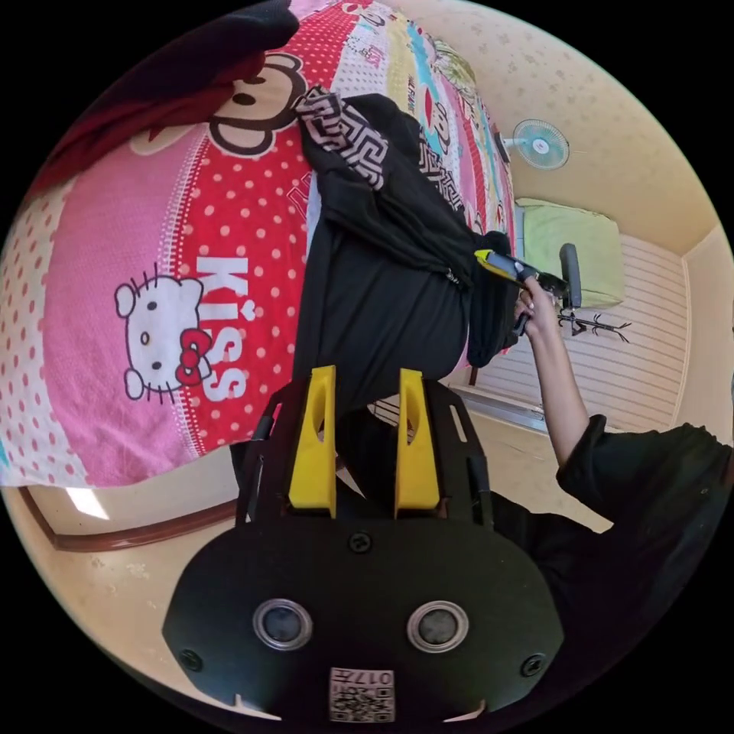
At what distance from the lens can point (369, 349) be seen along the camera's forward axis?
0.760 ft

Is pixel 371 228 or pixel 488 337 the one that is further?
pixel 488 337

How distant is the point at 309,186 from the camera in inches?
5.62

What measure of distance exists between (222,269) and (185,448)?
13.8 centimetres

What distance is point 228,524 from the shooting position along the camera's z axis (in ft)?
1.974

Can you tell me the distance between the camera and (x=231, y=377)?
0.450 ft

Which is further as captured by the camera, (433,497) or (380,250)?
(380,250)

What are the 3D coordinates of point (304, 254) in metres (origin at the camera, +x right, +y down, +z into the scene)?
(-0.053, -0.097, 0.156)

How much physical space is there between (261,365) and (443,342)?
297mm

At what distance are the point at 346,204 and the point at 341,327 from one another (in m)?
0.116

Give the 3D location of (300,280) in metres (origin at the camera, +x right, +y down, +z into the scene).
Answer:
(-0.055, -0.075, 0.158)

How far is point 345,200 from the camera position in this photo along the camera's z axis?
0.157 m

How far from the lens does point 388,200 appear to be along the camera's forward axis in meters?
0.189

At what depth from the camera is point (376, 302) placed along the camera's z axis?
22.6 cm

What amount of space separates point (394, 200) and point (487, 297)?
33.7 centimetres

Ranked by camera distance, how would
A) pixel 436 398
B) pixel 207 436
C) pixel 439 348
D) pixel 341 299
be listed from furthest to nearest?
1. pixel 439 348
2. pixel 341 299
3. pixel 207 436
4. pixel 436 398

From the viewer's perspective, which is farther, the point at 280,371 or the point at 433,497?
the point at 280,371

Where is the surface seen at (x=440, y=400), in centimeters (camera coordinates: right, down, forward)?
(3.4, 1.2, 9.9)

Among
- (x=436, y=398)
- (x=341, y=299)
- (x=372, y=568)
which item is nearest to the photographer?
(x=372, y=568)

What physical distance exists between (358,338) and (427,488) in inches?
6.83

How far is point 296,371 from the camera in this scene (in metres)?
0.176

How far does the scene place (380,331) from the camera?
0.237 meters

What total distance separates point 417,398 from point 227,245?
0.514 feet
